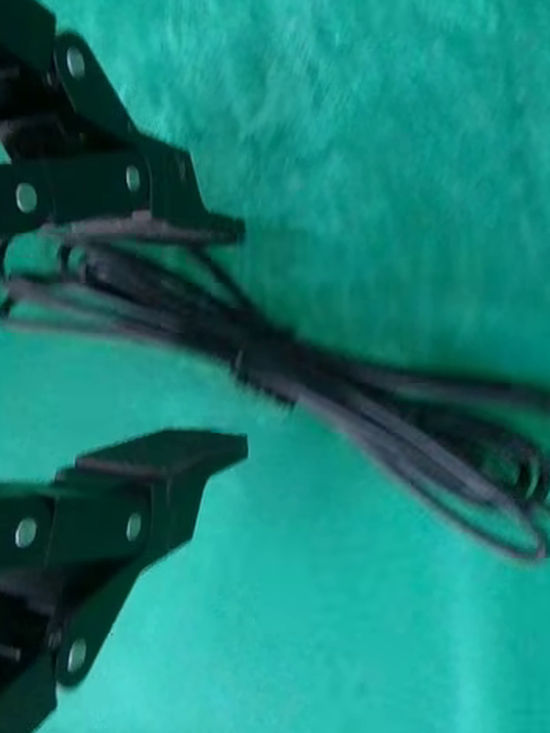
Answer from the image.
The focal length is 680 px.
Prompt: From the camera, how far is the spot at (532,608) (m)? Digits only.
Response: 0.167

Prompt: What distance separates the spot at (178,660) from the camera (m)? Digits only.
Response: 0.191

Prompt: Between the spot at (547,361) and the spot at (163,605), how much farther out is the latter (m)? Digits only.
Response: 0.030

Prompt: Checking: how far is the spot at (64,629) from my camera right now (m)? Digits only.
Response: 0.108

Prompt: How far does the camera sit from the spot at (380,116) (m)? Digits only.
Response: 0.158

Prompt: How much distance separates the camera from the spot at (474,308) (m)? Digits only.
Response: 0.161

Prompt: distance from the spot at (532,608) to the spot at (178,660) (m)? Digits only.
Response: 0.092

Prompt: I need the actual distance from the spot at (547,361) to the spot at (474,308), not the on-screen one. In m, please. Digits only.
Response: 0.020

